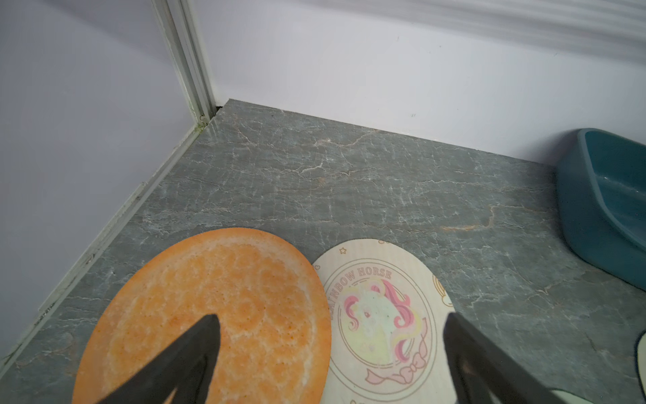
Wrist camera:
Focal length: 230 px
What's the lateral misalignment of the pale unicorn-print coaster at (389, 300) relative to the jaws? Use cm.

Right by 7.2 cm.

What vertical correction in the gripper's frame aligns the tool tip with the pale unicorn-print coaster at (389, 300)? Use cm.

Down by 12.2 cm.

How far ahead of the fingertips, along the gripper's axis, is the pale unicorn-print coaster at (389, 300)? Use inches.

4.6 in.

